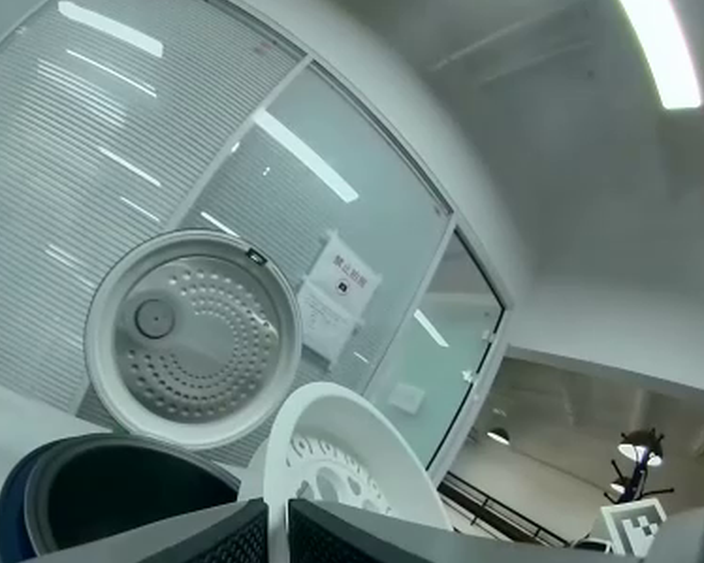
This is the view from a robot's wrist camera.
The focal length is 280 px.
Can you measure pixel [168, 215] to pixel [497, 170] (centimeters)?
Approx. 208 centimeters.
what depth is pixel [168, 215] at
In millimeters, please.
Approx. 852 millimeters.
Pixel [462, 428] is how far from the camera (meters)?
Approx. 1.82 meters.
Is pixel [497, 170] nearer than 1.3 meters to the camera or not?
No.
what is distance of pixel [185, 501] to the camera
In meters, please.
Approx. 0.22 meters.
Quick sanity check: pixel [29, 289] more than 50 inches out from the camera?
No.
